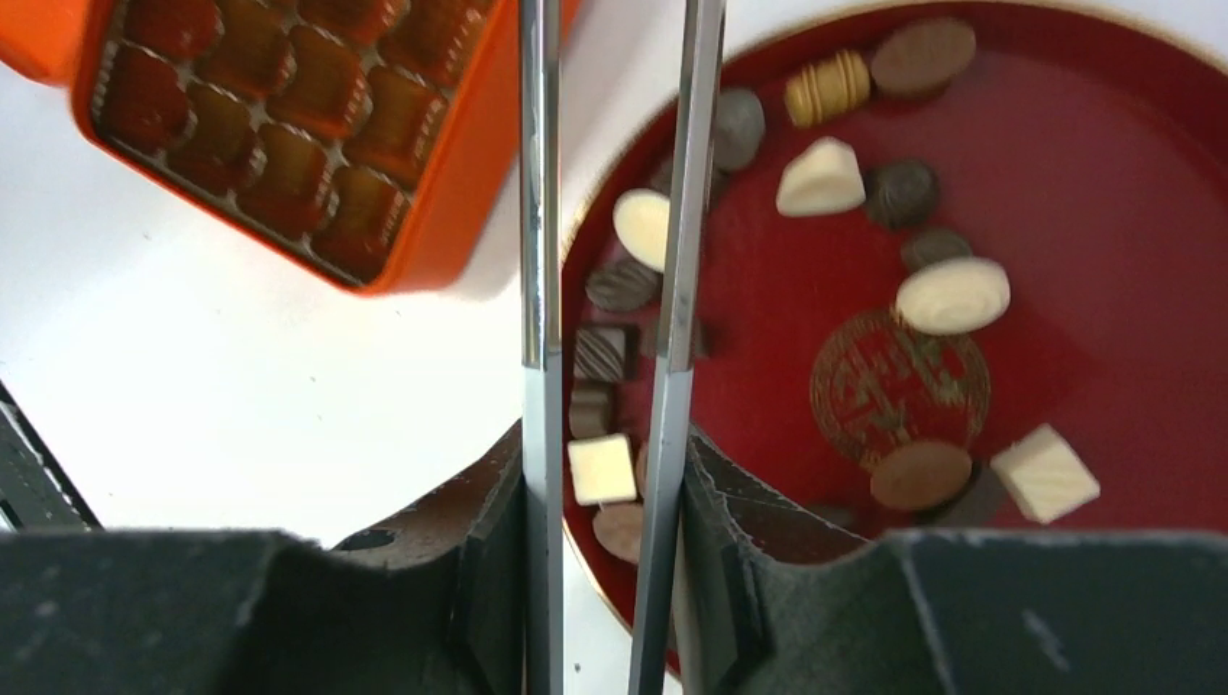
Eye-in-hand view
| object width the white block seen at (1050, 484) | 2.7 cm |
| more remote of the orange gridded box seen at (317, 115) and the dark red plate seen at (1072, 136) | the orange gridded box |
